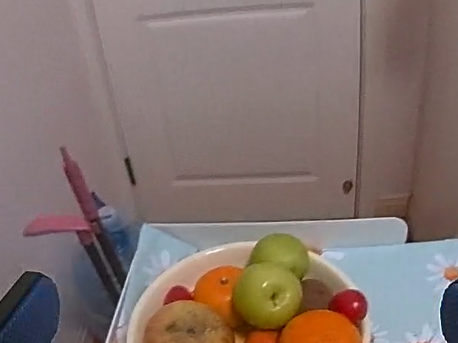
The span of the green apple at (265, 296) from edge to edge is 5.1 cm.
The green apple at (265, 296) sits 32.4 cm from the camera.
